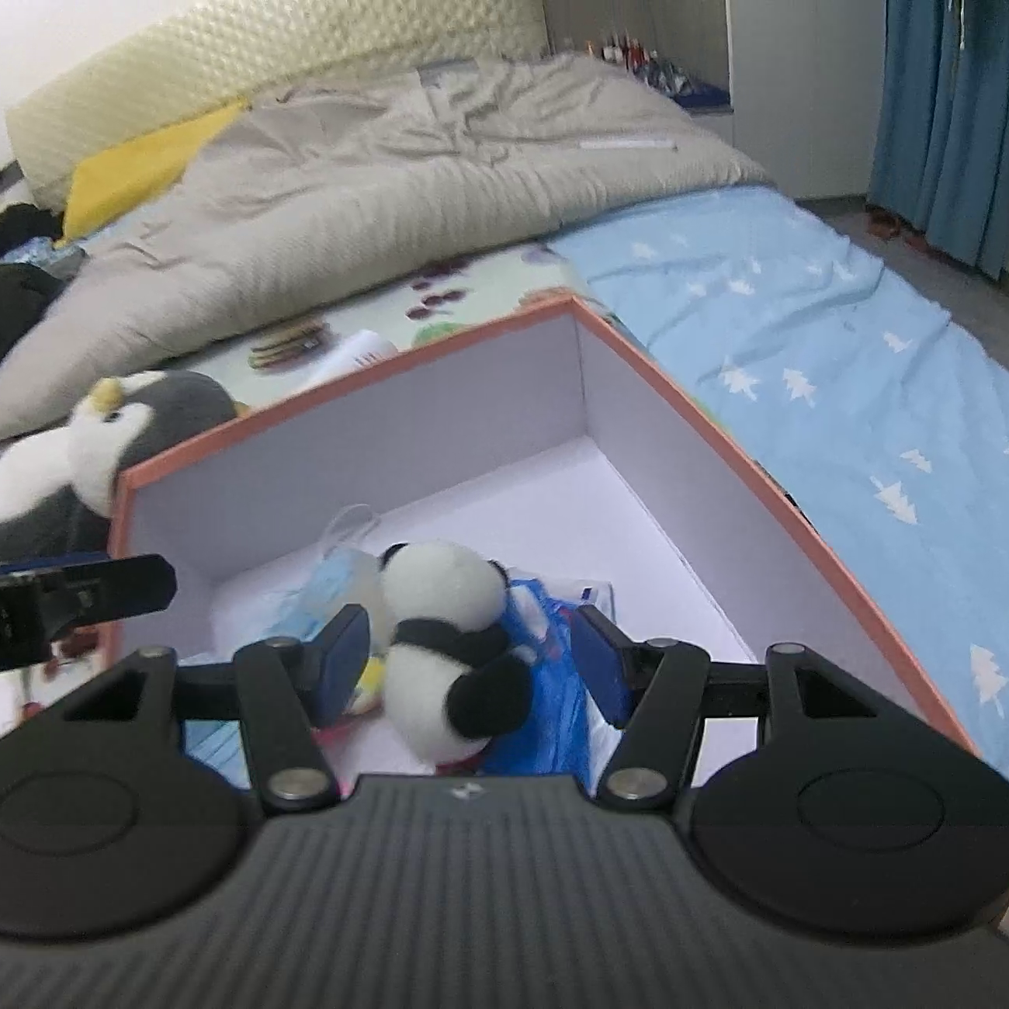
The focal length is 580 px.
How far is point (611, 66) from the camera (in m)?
1.018
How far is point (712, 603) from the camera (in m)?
0.308
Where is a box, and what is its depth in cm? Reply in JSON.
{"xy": [531, 439], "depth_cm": 40.8}
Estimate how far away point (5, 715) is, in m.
0.323
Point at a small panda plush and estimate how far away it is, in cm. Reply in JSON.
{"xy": [458, 688], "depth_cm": 22.1}
